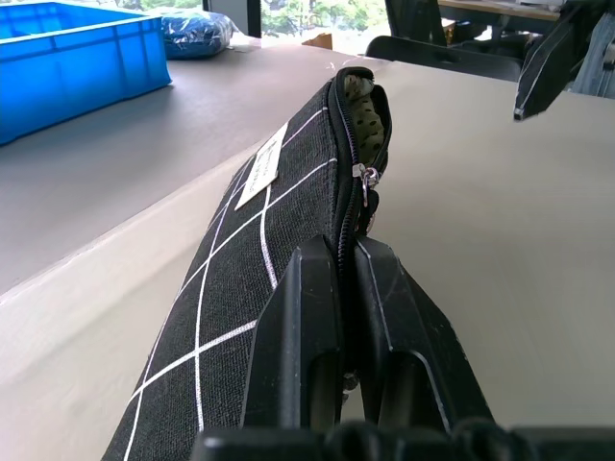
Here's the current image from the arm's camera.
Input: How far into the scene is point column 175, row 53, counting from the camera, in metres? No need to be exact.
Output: 0.60 metres
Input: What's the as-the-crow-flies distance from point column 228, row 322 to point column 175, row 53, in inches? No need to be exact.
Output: 24 inches
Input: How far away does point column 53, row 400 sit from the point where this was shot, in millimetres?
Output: 162 millimetres
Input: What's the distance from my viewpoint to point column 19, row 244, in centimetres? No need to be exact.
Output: 24 centimetres
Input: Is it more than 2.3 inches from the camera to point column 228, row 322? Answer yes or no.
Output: yes
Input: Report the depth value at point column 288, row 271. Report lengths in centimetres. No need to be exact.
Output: 8 centimetres
